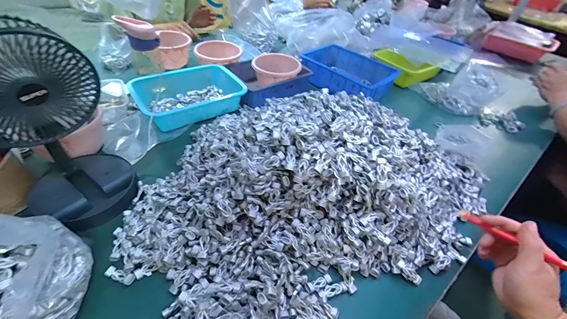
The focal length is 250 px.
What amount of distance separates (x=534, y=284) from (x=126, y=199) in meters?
0.599

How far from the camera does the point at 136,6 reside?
270 mm

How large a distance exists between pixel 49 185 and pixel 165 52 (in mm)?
519

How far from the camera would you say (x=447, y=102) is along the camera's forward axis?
78.7cm

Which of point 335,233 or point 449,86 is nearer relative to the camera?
point 335,233

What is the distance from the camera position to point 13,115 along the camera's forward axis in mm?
343

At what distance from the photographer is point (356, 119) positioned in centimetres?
44.3

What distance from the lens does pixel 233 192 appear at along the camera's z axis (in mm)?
390

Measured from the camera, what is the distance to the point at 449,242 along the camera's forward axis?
0.451m

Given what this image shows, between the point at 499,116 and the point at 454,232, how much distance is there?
530 mm

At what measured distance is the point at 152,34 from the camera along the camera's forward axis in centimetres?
66.2

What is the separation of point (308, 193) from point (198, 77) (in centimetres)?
57.6

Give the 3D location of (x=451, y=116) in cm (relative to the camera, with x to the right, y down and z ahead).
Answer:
(51.8, -13.2, 78.2)

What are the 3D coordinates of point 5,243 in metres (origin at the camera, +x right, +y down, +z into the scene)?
(-0.310, 0.094, 0.283)

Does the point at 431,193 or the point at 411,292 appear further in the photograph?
the point at 431,193

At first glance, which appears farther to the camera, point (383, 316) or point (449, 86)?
point (449, 86)

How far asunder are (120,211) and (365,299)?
0.436 m

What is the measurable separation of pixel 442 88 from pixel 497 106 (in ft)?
0.553

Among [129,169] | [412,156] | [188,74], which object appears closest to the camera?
[412,156]

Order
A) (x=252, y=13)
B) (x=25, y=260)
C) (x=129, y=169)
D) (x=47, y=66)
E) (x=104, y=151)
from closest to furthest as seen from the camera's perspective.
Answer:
(x=25, y=260) → (x=47, y=66) → (x=129, y=169) → (x=104, y=151) → (x=252, y=13)

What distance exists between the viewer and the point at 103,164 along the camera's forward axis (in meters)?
0.498

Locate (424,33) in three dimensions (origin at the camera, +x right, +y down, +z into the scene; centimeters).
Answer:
(58.1, -51.8, 104.4)

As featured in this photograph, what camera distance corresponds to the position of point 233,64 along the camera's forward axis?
807 millimetres
